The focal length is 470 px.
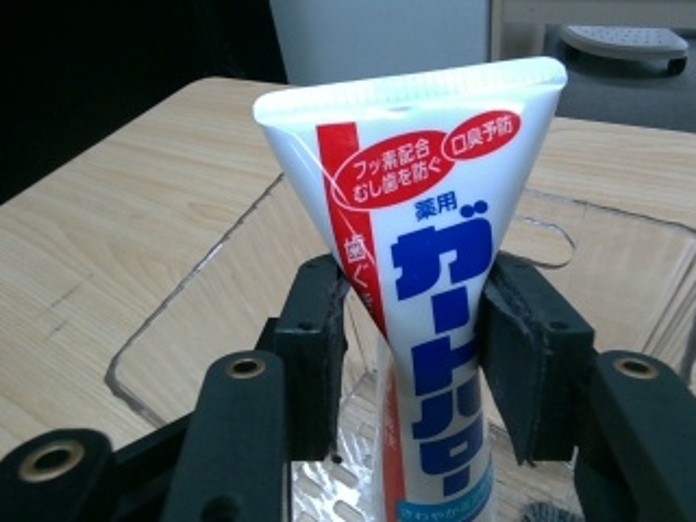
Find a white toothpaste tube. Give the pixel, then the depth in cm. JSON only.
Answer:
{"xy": [431, 262], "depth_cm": 8.3}

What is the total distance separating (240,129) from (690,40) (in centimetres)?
190.8

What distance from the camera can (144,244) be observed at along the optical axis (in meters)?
0.320

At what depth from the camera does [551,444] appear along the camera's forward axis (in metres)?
0.073

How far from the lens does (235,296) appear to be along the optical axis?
159 mm

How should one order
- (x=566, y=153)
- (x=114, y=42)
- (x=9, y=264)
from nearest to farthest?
(x=566, y=153) → (x=9, y=264) → (x=114, y=42)

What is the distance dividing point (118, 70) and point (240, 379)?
4.672 ft

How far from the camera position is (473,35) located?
4.011 ft

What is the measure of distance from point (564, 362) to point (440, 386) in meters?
0.028

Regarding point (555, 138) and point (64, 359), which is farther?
point (555, 138)

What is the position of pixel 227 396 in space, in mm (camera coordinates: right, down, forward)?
(-16, 18, 63)

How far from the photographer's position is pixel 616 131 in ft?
1.044

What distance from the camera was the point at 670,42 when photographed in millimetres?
1418

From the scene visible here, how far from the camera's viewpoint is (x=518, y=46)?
4.634 feet

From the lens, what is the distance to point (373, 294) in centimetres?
8.6

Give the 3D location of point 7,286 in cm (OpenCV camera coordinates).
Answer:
(-21.9, 1.6, 31.6)

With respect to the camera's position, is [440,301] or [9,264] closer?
[440,301]

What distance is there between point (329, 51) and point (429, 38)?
0.294m
